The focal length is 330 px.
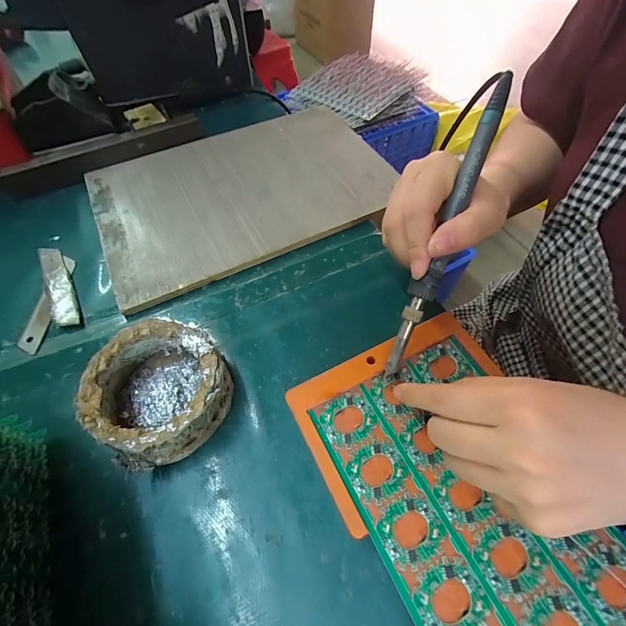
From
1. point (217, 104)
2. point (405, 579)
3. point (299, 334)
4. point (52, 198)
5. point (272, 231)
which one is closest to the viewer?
point (405, 579)

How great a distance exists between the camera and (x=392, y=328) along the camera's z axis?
10.54 inches

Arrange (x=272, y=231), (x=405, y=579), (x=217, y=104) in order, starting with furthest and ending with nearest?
(x=217, y=104)
(x=272, y=231)
(x=405, y=579)

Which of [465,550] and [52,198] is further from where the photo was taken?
[52,198]

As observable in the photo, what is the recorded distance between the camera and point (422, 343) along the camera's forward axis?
0.797 feet

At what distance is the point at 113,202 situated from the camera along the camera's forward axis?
0.331 meters

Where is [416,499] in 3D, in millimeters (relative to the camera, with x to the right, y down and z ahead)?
(60, 109, 193)

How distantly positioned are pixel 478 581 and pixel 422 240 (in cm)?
18.8

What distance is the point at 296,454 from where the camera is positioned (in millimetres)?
217

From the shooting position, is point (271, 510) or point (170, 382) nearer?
point (271, 510)

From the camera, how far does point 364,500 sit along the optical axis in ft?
0.634

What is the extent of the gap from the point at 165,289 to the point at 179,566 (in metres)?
0.193

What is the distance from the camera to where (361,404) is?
222 millimetres

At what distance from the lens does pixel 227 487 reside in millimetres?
208

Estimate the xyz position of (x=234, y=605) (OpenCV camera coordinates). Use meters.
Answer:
(-0.042, 0.158, 0.178)

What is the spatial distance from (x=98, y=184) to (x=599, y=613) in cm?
49.6

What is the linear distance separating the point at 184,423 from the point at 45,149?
343mm

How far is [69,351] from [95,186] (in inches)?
7.33

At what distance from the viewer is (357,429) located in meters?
0.215

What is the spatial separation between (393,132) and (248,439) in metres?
1.053

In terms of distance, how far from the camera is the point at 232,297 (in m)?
0.283

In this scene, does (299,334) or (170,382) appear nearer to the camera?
(170,382)

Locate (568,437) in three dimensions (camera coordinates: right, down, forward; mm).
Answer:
(109, 53, 140)
